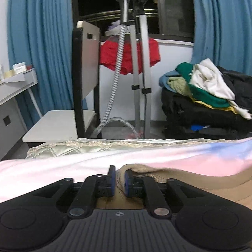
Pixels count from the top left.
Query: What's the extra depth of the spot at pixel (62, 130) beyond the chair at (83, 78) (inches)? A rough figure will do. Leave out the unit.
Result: 4
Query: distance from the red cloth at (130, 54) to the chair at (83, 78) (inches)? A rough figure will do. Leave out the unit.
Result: 15
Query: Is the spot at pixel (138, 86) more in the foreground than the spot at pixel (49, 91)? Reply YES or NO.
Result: YES
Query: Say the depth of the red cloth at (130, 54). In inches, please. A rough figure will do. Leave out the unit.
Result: 32
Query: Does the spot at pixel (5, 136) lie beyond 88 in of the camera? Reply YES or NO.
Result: NO
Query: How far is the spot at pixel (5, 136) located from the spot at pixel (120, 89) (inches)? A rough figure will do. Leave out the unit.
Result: 49
